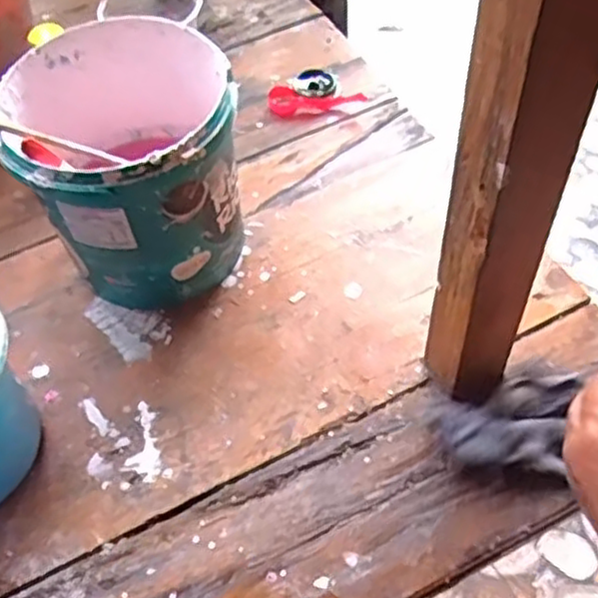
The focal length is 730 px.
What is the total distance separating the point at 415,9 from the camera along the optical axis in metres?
1.92

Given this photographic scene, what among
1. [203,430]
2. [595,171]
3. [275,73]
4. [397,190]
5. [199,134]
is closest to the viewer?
[199,134]

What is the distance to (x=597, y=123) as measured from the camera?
1602 millimetres

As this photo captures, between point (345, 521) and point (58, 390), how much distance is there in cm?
23.0

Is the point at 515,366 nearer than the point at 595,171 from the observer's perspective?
Yes

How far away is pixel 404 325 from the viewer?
1.803 ft

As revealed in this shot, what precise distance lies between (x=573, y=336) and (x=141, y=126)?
376 mm

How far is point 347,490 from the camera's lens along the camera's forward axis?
18.90 inches

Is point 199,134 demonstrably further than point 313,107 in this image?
No

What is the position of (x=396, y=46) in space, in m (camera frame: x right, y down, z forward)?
(0.270, -0.696, 2.013)

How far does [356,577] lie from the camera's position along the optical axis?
449 mm

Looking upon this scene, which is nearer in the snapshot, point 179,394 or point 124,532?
point 124,532

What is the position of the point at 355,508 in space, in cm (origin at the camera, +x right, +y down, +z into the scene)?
(3.7, 13.6, 47.4)

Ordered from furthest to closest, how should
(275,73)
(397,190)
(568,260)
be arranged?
(568,260)
(275,73)
(397,190)

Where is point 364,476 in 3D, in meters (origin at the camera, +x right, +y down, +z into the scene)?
(0.044, 0.118, 0.485)

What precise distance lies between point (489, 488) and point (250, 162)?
350mm

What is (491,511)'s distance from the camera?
46.3 centimetres

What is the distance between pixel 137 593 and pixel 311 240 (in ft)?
0.97

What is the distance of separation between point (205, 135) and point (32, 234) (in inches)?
9.37

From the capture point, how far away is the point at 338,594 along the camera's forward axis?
1.456ft

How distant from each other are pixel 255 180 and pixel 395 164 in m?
0.13

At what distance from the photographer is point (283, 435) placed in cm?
50.4

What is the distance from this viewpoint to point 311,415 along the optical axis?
51.1 centimetres
